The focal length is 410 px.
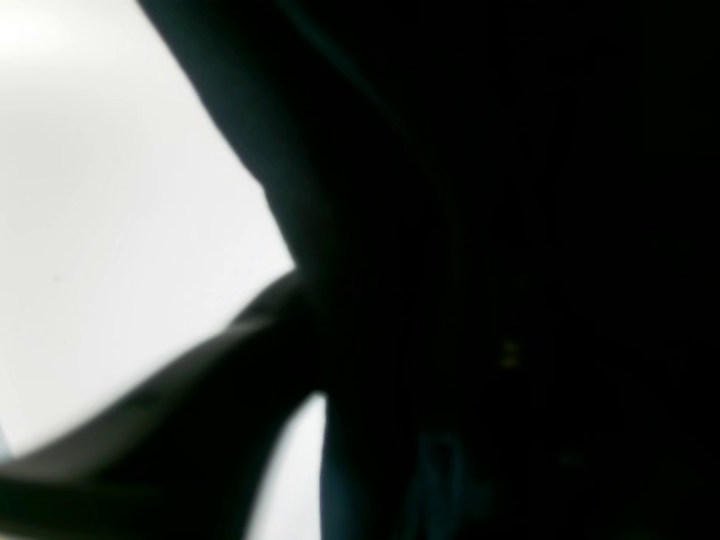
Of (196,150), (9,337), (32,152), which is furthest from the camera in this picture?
(9,337)

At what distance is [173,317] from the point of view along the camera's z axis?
21.4cm

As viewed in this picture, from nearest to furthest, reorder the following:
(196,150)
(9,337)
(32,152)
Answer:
(196,150), (32,152), (9,337)

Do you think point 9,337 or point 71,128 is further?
point 9,337

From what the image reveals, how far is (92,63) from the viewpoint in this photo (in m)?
0.192

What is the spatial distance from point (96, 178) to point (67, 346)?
5.07 inches

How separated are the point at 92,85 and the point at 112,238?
0.233ft

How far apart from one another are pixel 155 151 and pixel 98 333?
132 mm

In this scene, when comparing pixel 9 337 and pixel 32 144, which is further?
pixel 9 337

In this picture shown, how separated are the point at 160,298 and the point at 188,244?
43mm

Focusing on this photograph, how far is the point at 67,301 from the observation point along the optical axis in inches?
10.48

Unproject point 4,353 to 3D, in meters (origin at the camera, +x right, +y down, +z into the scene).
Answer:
(-0.272, 0.065, 0.345)

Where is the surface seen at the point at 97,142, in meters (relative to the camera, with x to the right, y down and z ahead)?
(-0.121, -0.059, 0.206)

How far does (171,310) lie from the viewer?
0.213 metres

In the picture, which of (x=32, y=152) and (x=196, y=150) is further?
(x=32, y=152)

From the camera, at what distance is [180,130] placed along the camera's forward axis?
17.4 centimetres

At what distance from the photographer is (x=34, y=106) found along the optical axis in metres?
0.225

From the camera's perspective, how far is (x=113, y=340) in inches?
9.93

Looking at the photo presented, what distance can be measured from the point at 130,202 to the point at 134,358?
0.304ft

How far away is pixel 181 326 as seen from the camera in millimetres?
212

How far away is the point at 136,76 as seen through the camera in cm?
17.9

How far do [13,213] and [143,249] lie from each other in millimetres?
120

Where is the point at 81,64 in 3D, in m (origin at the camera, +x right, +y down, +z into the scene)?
(-0.122, -0.091, 0.195)
